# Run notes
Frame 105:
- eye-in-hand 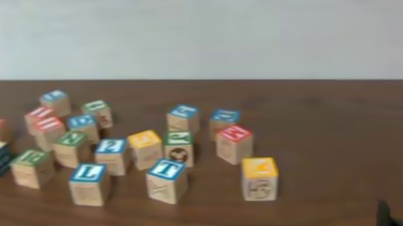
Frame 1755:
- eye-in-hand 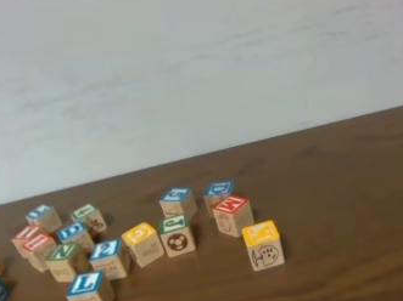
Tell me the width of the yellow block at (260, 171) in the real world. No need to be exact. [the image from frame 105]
Looks like 0.03 m.

